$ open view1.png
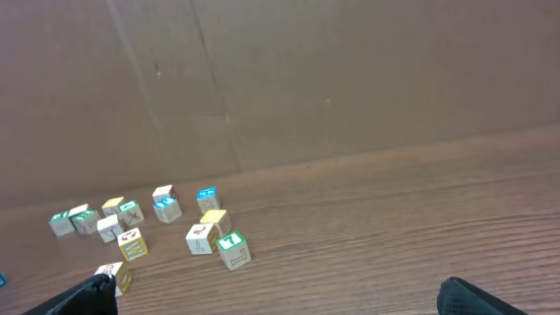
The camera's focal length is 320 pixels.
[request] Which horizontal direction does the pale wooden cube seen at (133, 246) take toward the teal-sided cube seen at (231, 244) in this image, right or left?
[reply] right
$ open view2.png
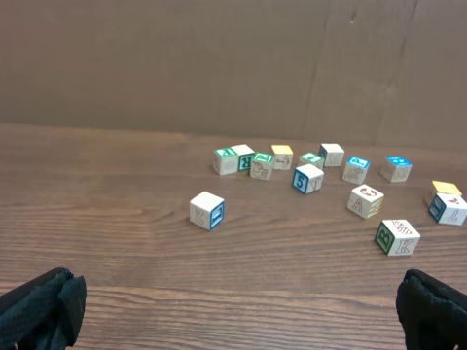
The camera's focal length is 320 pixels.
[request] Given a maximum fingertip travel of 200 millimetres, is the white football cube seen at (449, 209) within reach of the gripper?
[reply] nope
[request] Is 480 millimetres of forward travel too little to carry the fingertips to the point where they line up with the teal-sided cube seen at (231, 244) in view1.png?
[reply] nope
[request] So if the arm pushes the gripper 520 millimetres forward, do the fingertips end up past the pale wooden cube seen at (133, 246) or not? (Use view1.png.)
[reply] yep
